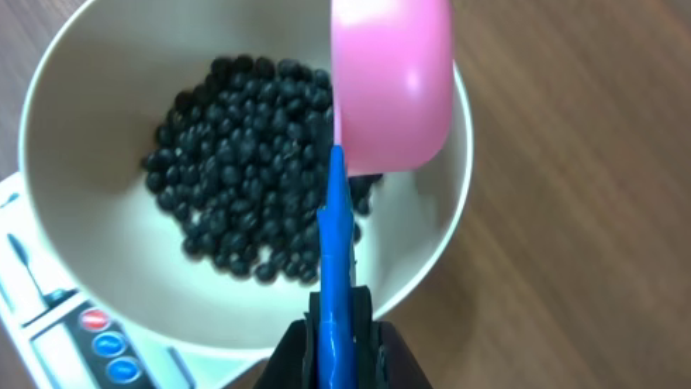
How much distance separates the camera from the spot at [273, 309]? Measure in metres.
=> Roughly 0.200 metres.
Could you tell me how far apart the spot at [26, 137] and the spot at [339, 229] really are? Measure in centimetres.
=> It's about 13.4 centimetres.
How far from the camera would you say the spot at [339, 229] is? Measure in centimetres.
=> 9.3 centimetres or so.
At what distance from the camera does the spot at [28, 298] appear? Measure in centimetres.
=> The spot at [28, 298] sits about 22.7 centimetres away.
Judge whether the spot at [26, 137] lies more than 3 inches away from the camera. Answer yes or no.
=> Yes.
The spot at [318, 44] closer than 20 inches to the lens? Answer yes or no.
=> Yes.
